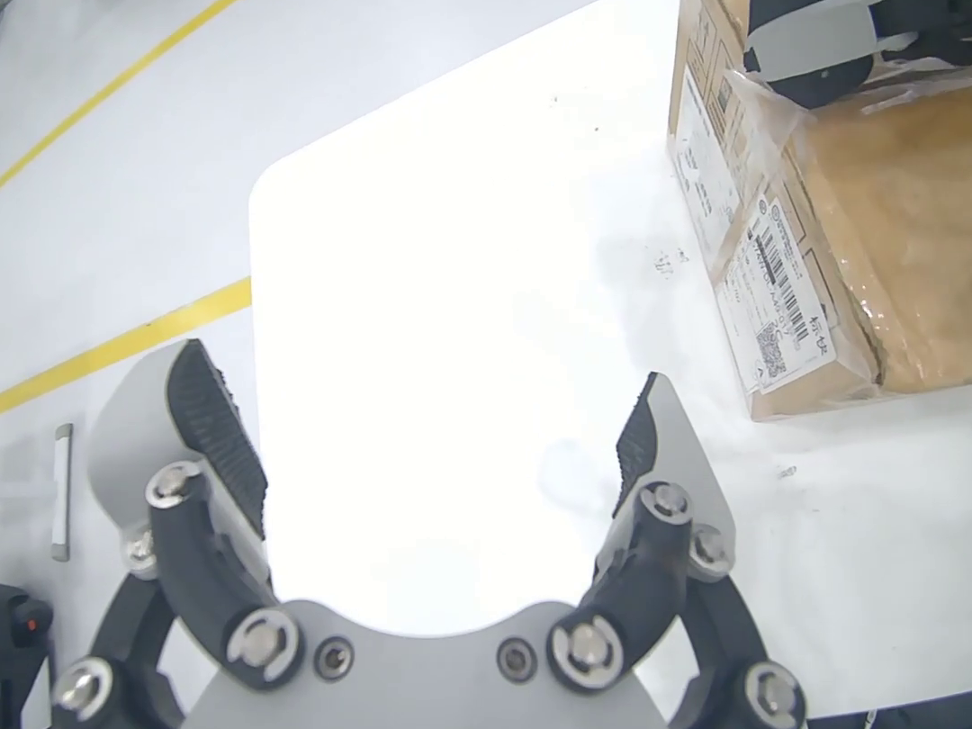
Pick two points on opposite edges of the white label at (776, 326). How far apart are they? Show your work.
Real size: about 8.0 cm
Opposite edges: (746, 230), (793, 380)
Size in pixels = sqrt((793 - 746)^2 + (380 - 230)^2) = 157 px
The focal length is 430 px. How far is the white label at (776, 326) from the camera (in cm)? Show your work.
Depth = focal length * real size / size in pixels = 430 * 8.0 / 157 = 21.9 cm
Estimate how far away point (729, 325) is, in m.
0.291
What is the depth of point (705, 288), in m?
0.316
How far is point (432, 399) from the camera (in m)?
0.384
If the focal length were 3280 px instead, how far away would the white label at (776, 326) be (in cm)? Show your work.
Depth = focal length * real size / size in pixels = 3280 * 8.0 / 157 = 167.1 cm
